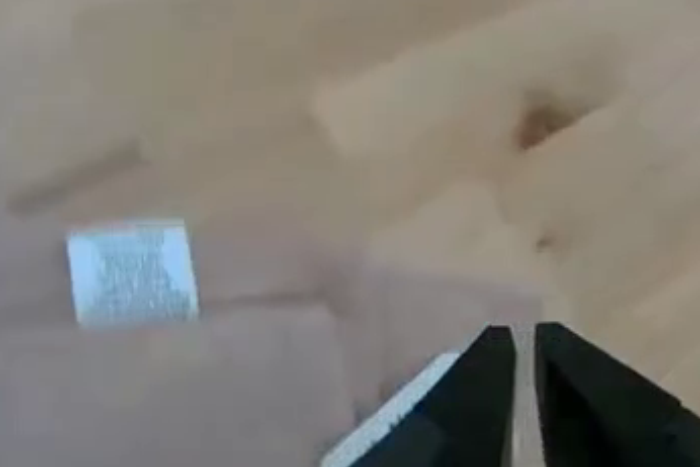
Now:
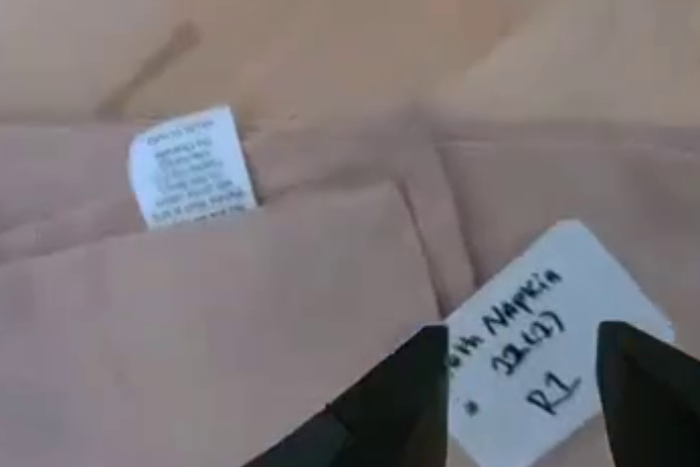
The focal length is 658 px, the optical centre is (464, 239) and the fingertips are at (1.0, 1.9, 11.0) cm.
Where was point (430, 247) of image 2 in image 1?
[348, 363]
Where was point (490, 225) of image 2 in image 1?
[392, 351]
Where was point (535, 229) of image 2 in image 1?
[425, 358]
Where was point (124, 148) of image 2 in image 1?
[59, 241]
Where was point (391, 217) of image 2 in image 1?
[322, 334]
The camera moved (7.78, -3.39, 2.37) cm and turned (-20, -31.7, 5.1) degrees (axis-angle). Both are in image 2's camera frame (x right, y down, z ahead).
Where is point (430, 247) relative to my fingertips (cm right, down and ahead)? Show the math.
Same point in image 1: (348, 363)
Lens distortion: small
Without the rotation = (348, 363) rotated by (20, 31.7, -5.1) degrees = (731, 118)
Parallax in x = 731 − 430 = 301 px
Pixels from centre = 731 − 464 = 267 px
Depth = (focal length × move right − pixels from centre × move ahead) ÷ parallax = (658 × 7.78 − 267 × 2.37) ÷ 301 = (5119.24 − 632.79) ÷ 301 = 4486.45 ÷ 301 = 14.9 cm
Right of the camera = (x − centre x) × depth ÷ focal length = (430 − 464) × 14.9 ÷ 658 = -0.8 cm
Down from the camera = (y − centre y) × depth ÷ focal length = (247 − 239) × 14.9 ÷ 658 = 0.2 cm
Offset = (right, down, depth) − fingertips = (-0.8, 0.2, 14.9) − (1.0, 1.9, 11.0) = (-1.8, -1.7, 3.9) cm
Between the fingers? no
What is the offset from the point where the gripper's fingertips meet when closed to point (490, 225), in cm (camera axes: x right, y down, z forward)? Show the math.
Same point in image 1: (392, 351)
Lens distortion: small
Without the rotation = (392, 351) rotated by (20, 31.7, -5.1) degrees = (782, 101)
Parallax in x = 782 − 490 = 292 px
Pixels from centre = 782 − 464 = 318 px
Depth = (focal length × move right − pixels from centre × move ahead) ÷ parallax = (658 × 7.78 − 318 × 2.37) ÷ 292 = (5119.24 − 753.66) ÷ 292 = 4365.58 ÷ 292 = 15.0 cm
Right of the camera = (x − centre x) × depth ÷ focal length = (490 − 464) × 15.0 ÷ 658 = 0.6 cm
Down from the camera = (y − centre y) × depth ÷ focal length = (225 − 239) × 15.0 ÷ 658 = -0.3 cm
Offset = (right, down, depth) − fingertips = (0.6, -0.3, 15.0) − (1.0, 1.9, 11.0) = (-0.4, -2.2, 4.0) cm
Between the fingers? no
